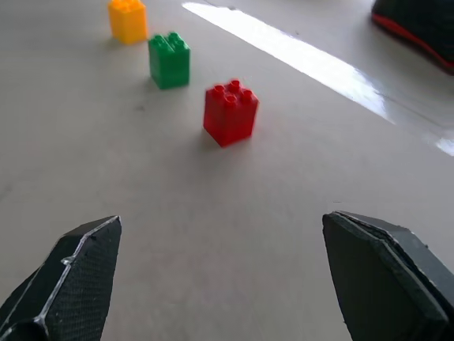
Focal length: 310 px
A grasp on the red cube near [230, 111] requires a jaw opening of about 0.040 m.
